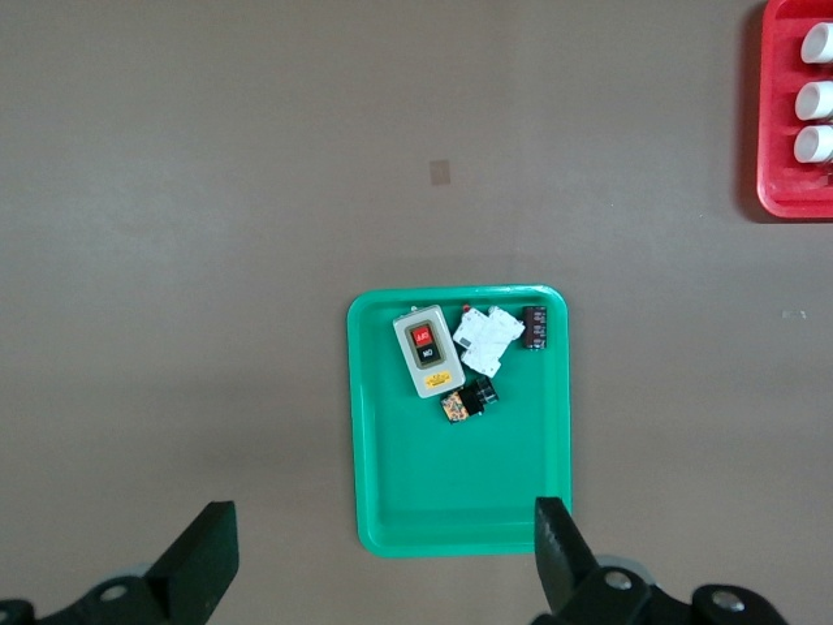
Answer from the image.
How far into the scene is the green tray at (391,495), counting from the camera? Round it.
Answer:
About 64 centimeters
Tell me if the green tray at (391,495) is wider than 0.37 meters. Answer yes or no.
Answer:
No
